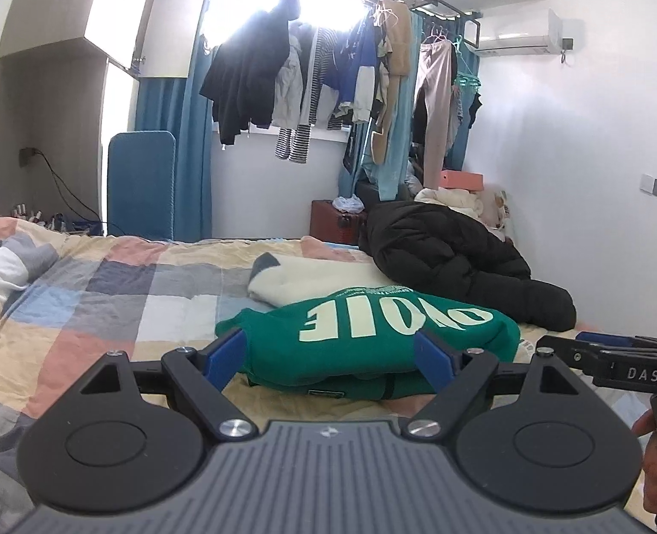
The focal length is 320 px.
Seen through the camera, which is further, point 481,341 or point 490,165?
point 490,165

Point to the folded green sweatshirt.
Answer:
(374,333)

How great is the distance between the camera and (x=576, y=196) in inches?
58.37

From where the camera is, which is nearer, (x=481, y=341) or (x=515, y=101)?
(x=481, y=341)

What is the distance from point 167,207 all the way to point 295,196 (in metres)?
1.345

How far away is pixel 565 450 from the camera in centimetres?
4.2

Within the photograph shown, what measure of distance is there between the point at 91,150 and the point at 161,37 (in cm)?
117.0

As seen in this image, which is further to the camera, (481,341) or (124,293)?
(124,293)

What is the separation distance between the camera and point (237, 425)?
6.2 centimetres

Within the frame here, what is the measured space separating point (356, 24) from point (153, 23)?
59.87 inches

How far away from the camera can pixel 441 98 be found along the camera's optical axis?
155.2cm

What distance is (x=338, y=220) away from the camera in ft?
7.568

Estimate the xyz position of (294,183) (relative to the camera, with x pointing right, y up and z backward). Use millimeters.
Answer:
(-281, 685, -2575)

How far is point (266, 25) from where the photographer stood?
3.848 feet

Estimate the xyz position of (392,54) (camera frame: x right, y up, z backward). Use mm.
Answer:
(330, 1101, -1375)

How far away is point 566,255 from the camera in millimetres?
1577

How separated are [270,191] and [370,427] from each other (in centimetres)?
259.2

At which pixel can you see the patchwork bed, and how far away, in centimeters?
(118, 299), 66.3 centimeters

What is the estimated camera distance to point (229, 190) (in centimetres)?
240.3
